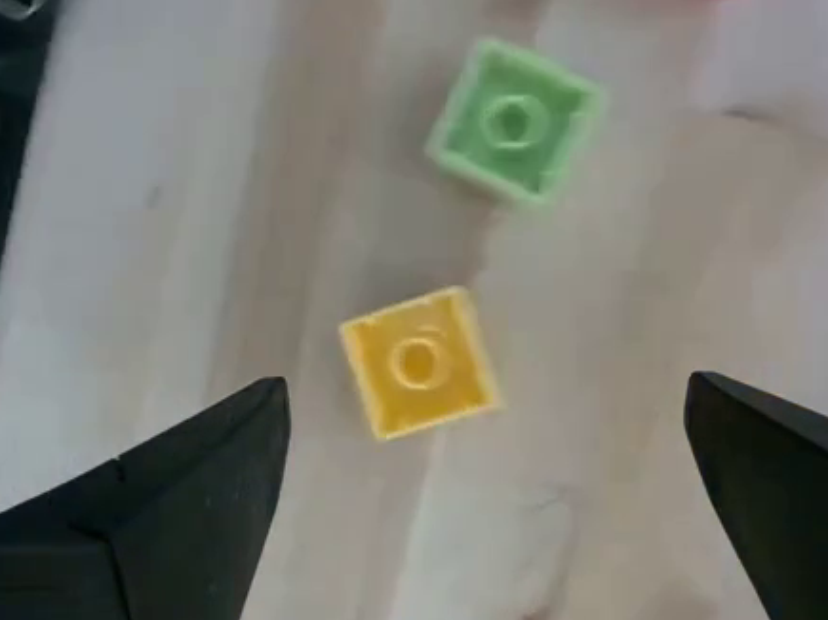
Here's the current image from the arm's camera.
sideways move to the green block near <520, 111>: 0.3 inches to the right.
sideways move to the small yellow plastic block near <419, 364>: 0.7 inches to the left.
axial distance tip to the small yellow plastic block near <419, 364>: 1.9 inches.
the green block near <520, 111> along-axis distance ahead of gripper: 2.7 inches.
wrist cam up-down from the tool axis to the green block near <520, 111>: 1.8 inches up.
